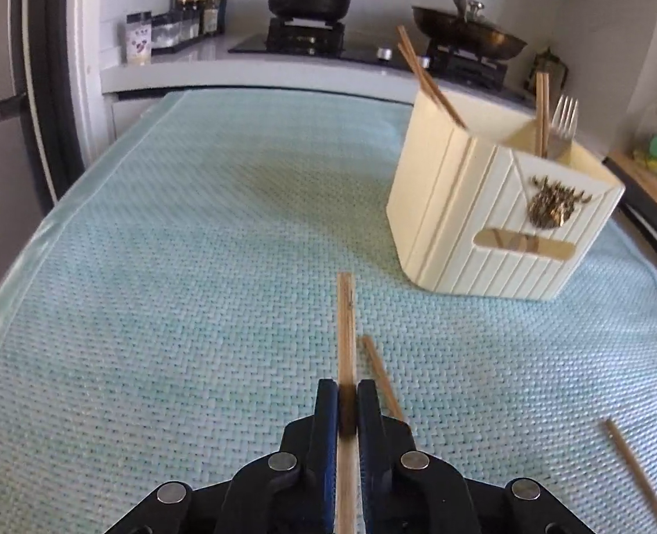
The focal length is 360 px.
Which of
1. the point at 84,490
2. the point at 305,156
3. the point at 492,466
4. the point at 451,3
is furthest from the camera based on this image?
the point at 451,3

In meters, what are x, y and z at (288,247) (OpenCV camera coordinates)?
(-0.032, -0.016, 0.283)

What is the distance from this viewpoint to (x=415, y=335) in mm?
234

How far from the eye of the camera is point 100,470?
5.38 inches

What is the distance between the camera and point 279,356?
0.209m

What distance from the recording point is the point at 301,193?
1.135 feet

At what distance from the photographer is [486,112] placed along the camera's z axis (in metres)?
0.283

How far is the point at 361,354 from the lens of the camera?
217mm

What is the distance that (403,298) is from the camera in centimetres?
25.9

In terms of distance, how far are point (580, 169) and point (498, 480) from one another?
261mm

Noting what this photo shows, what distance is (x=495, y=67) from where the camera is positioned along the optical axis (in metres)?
0.773

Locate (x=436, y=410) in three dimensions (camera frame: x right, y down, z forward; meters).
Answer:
(0.064, 0.084, 0.193)

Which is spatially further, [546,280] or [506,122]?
[506,122]

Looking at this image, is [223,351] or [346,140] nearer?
[223,351]

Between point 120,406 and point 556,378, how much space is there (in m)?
0.290

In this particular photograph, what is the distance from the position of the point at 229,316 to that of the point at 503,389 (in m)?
0.186

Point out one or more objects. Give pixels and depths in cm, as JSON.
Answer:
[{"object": "worktop", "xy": [172, 293], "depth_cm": 23.4}, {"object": "chopstick", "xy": [347, 333], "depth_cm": 14.0}, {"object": "holder", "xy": [492, 217], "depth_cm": 21.6}]

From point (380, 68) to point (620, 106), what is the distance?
2.294 ft
